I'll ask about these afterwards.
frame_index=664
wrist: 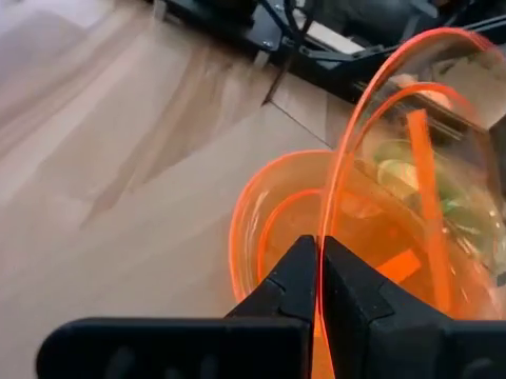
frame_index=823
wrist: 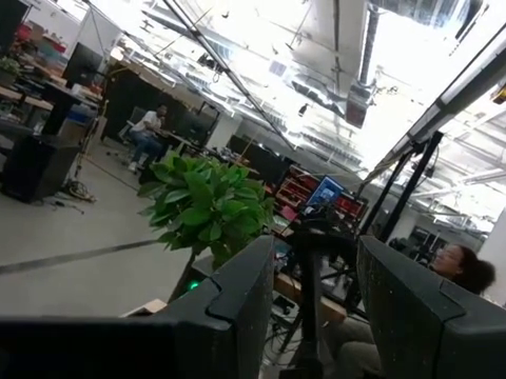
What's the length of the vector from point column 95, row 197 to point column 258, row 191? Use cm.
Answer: 427.6 centimeters
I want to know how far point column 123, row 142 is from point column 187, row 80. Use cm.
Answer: 144.0 centimeters
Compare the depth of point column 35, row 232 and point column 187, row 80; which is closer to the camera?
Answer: point column 35, row 232
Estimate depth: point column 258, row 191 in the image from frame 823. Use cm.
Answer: 59.6 centimeters
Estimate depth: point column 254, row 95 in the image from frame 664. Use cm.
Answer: 32.1 centimeters
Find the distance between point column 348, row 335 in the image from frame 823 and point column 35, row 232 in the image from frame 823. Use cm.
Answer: 260.8 centimeters
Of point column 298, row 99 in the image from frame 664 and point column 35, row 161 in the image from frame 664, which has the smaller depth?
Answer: point column 35, row 161 in the image from frame 664
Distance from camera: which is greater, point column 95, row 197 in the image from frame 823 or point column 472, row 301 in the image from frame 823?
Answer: point column 95, row 197 in the image from frame 823
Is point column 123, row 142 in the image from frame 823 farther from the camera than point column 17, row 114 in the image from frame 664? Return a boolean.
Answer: true
